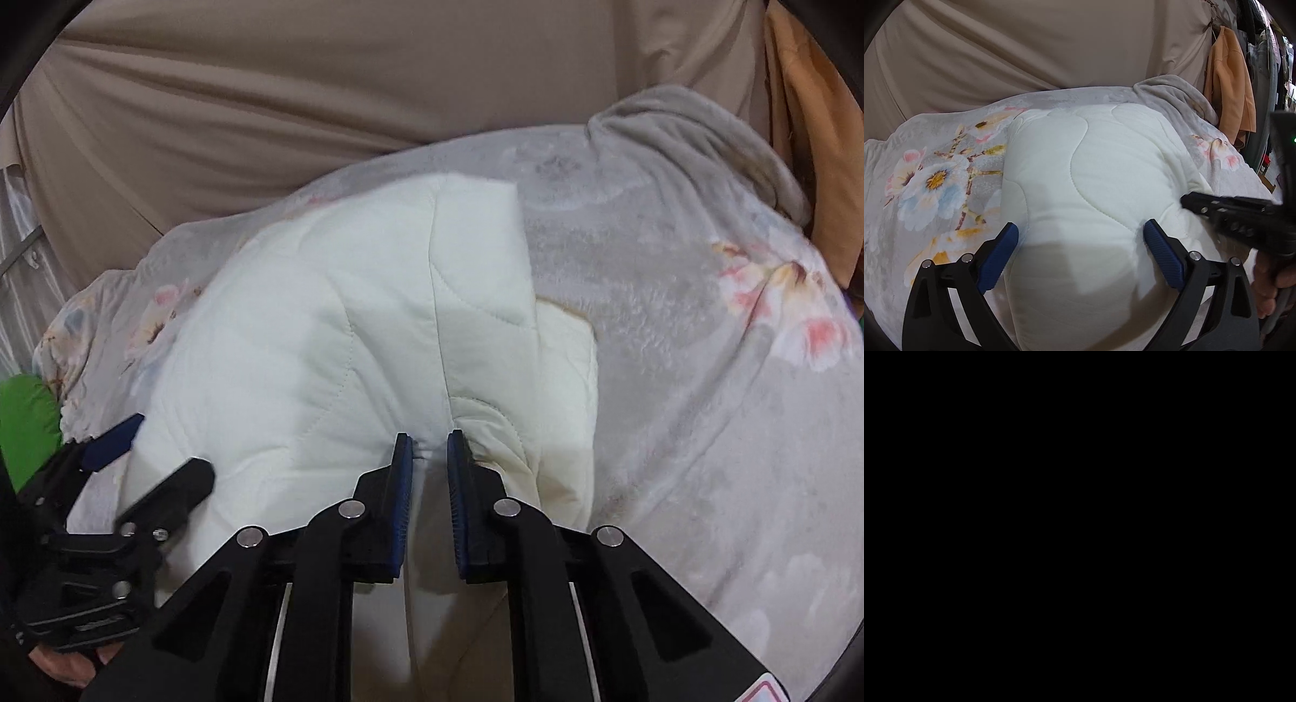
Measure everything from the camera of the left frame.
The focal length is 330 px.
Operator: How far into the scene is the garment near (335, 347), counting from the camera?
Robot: Around 12.5 cm
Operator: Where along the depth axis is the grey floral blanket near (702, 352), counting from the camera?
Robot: Around 18.9 cm
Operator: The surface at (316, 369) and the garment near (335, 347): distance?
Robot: Around 1.2 cm
